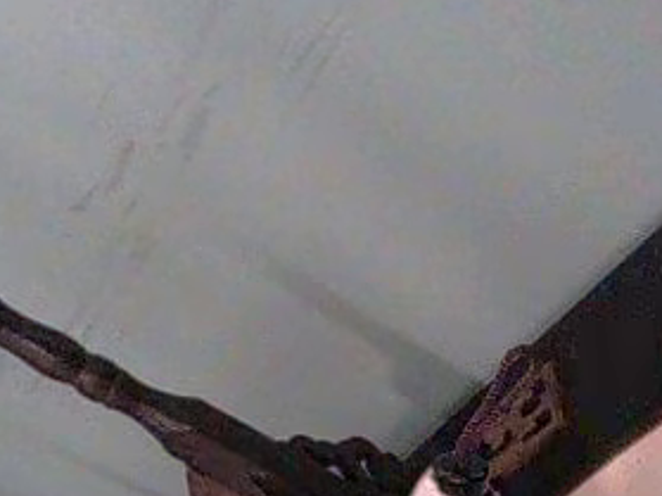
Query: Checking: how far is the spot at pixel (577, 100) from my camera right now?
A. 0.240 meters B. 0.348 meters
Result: B.
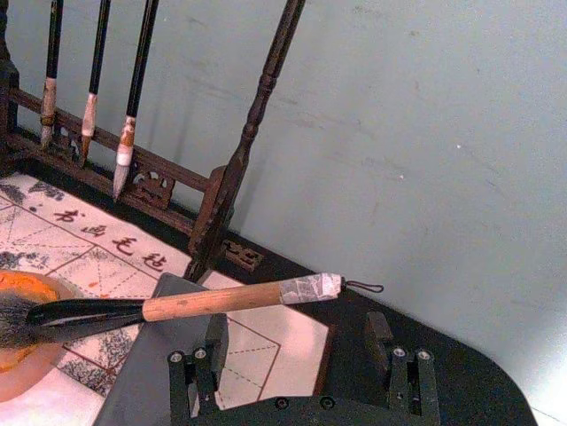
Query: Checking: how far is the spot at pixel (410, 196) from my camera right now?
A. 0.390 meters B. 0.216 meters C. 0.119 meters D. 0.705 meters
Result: A.
